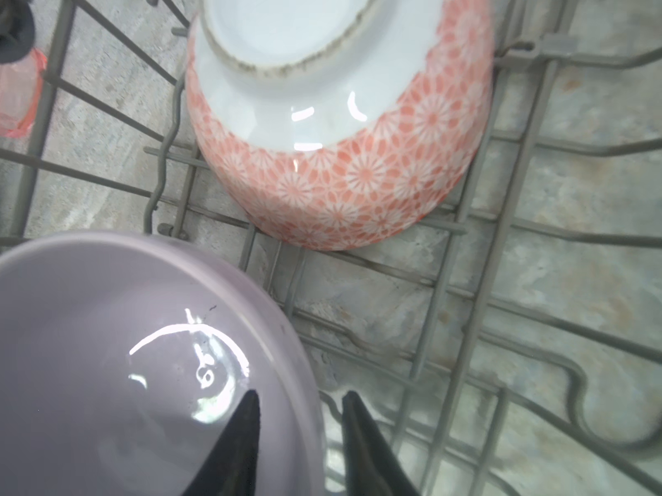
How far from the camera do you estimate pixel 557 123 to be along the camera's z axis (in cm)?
11.3

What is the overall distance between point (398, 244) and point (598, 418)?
8.7 centimetres

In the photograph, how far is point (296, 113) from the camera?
71 millimetres

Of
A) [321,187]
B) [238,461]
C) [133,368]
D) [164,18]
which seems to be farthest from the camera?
[164,18]

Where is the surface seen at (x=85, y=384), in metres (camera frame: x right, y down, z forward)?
(-0.095, 0.050, 0.098)

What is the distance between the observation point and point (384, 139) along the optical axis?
75 millimetres

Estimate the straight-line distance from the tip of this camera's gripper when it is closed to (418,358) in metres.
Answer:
0.054

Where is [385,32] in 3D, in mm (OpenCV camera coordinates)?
(12, -46, 65)

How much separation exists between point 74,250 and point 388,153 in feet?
0.291

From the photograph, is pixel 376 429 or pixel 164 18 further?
pixel 164 18

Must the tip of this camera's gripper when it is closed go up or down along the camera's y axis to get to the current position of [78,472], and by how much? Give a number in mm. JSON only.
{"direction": "down", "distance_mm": 28}

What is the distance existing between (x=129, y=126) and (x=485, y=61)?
179mm

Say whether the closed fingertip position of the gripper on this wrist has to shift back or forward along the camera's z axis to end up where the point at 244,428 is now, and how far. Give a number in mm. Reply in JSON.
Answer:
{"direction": "back", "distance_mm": 26}

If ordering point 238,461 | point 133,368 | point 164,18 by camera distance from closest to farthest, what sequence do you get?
1. point 238,461
2. point 133,368
3. point 164,18

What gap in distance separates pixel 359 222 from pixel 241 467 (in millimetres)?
70

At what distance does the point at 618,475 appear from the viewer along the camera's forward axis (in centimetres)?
10.6

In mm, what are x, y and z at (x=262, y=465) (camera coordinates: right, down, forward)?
(-16, 46, 61)

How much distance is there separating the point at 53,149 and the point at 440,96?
23.1 cm

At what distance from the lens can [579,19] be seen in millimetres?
113

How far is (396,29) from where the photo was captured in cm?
6.7

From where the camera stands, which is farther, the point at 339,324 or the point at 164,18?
the point at 164,18

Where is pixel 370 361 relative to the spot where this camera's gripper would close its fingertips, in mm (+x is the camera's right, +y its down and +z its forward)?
(28, -5, 28)

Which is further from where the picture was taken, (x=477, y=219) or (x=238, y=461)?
(x=477, y=219)

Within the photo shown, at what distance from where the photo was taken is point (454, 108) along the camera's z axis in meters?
0.080

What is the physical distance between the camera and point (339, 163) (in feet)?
0.252

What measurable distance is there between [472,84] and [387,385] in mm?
105

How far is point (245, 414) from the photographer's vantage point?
0.235 feet
